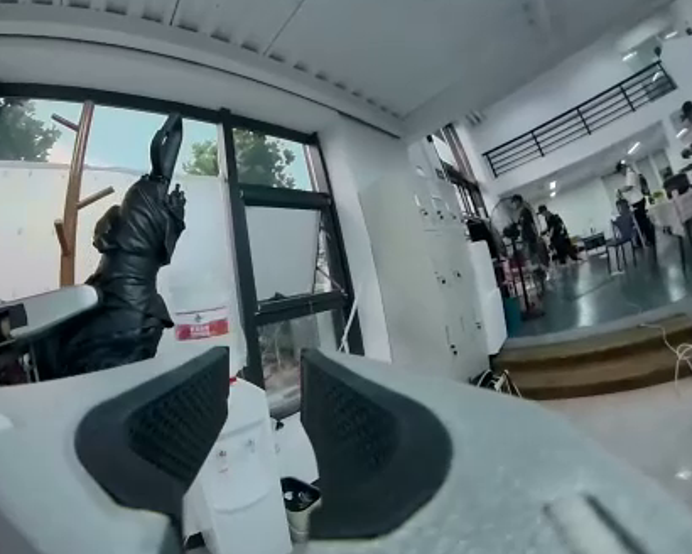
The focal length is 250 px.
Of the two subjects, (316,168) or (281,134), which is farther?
(316,168)

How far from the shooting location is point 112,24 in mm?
545

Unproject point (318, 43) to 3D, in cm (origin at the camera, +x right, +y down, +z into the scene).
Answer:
(-7.7, -164.2, 137.0)

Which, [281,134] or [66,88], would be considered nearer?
[66,88]

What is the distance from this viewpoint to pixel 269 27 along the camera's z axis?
1123 mm

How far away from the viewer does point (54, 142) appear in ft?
2.193

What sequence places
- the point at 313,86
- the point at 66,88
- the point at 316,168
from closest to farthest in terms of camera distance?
the point at 66,88
the point at 313,86
the point at 316,168

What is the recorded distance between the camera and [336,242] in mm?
2126

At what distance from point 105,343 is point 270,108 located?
6.680ft

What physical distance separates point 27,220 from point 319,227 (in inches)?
79.76

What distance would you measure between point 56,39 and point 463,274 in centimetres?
313.5

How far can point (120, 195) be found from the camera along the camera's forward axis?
979mm

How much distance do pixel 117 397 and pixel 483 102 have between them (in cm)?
310.0

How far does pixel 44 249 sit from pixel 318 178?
2058 mm

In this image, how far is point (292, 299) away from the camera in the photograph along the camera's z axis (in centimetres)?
176.2

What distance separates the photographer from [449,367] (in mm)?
1644

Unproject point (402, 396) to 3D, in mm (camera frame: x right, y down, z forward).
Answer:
(18, 36, 79)

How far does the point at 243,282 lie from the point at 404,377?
1.484m

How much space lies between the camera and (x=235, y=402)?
2.618 feet

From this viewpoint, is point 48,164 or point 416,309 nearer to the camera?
point 48,164

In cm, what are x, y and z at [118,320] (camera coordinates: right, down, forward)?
(-16.4, 4.2, 14.3)

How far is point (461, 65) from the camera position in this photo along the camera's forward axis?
1926 mm

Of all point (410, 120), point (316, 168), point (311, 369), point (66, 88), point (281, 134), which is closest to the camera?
point (311, 369)
